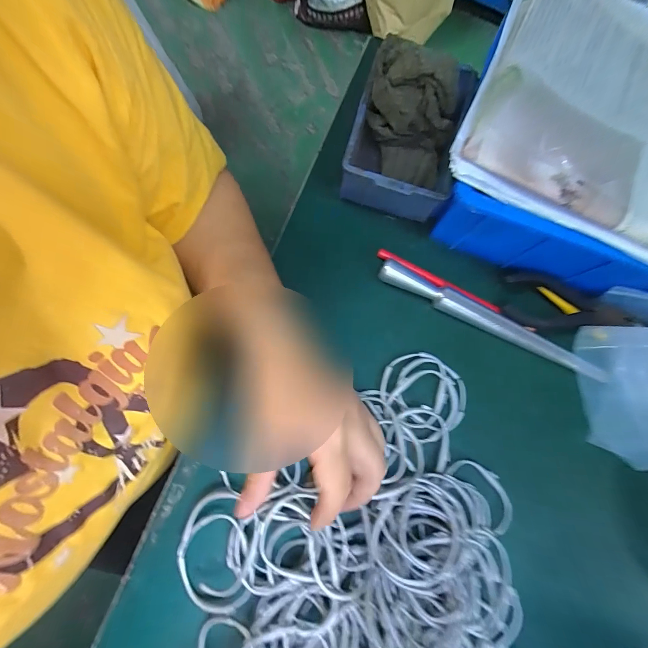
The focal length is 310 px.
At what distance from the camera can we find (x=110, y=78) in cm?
12.7

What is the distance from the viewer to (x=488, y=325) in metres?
0.288

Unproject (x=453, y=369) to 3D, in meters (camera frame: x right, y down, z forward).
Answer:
(0.121, 0.042, 0.290)

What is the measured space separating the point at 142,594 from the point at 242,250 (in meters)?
0.277

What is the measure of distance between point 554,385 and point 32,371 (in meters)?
0.392

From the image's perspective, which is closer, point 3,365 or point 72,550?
point 3,365

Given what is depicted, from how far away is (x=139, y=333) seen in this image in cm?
17.9

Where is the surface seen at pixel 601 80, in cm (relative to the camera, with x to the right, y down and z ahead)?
(21.1, -18.5, 23.6)

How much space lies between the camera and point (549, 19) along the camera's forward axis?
23.1 cm

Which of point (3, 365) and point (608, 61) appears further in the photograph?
point (608, 61)

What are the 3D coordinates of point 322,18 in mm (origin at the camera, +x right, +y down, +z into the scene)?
(-7, -1247, 1267)

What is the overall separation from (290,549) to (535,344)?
28.1 cm

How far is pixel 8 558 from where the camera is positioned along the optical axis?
6.09 inches

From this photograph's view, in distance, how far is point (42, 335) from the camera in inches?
5.89

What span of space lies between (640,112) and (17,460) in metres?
0.467

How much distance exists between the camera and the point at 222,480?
0.841 ft

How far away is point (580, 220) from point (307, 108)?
1.199 meters

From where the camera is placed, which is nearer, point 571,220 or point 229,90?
point 571,220

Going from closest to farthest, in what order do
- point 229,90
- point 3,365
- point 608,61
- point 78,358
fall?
point 3,365
point 78,358
point 608,61
point 229,90

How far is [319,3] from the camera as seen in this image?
121.8cm

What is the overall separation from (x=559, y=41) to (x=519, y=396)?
285mm

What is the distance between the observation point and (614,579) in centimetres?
27.4

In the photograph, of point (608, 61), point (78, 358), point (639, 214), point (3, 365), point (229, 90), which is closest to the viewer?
point (3, 365)
